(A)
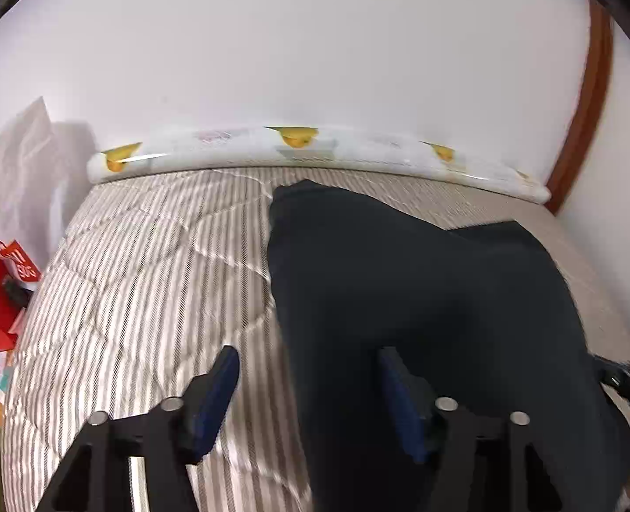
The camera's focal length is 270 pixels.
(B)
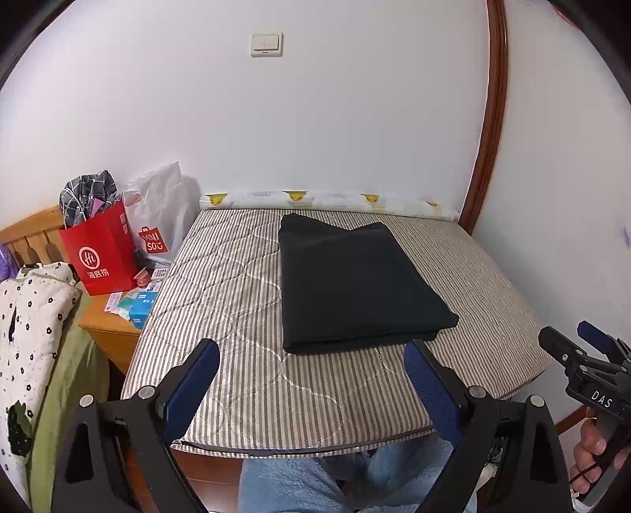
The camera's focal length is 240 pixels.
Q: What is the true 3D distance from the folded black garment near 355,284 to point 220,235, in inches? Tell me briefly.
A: approx 14.1 inches
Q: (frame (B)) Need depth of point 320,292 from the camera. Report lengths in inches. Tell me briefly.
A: Estimated at 14.3 inches.
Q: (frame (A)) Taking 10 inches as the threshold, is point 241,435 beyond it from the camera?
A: No
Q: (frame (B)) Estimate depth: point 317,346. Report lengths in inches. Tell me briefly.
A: 12.5 inches or so.
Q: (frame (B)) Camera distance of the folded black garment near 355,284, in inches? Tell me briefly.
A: It's 14.9 inches away.
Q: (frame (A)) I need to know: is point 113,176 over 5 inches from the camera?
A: Yes
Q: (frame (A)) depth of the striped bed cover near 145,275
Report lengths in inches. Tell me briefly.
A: Depth: 7.3 inches.
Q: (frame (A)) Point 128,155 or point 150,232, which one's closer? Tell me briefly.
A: The nearer one is point 150,232.
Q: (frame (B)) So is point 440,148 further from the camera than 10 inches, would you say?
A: Yes
